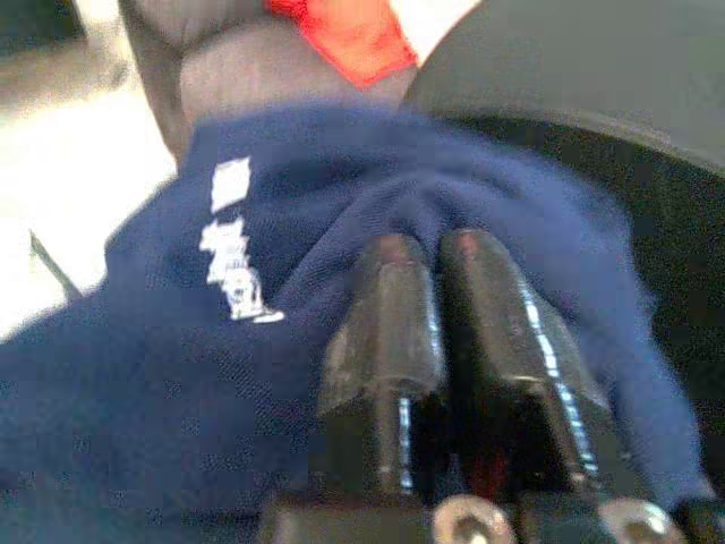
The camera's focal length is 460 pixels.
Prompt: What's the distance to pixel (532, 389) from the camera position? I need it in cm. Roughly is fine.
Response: Its depth is about 6 cm.

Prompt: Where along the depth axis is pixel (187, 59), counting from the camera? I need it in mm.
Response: Its depth is about 782 mm.

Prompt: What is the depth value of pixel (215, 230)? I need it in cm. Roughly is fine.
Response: Maybe 13 cm.

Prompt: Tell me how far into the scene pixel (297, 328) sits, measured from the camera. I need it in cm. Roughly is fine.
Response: Approximately 11 cm.

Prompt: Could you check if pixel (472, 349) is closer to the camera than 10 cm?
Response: Yes.

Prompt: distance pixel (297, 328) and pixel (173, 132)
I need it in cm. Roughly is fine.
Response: Somewhere around 99 cm.

